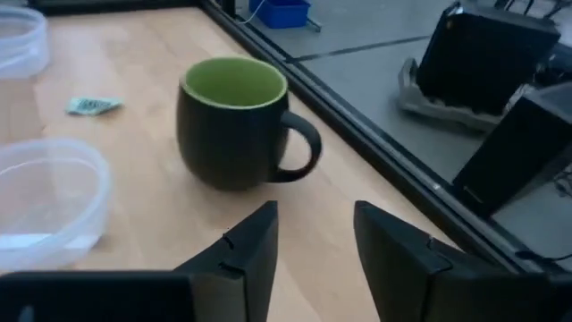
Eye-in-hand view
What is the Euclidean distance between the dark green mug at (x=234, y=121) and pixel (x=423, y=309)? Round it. 18 cm
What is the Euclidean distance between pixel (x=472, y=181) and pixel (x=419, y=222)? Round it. 149 cm
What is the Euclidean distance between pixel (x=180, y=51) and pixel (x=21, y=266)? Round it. 38 cm
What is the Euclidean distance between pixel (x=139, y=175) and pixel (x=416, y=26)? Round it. 386 cm
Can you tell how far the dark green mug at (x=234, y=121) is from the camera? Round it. 22 cm
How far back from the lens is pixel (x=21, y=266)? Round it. 18 cm
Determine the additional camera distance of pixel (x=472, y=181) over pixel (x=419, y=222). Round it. 123 cm
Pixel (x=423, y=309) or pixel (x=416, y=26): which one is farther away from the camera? pixel (x=416, y=26)
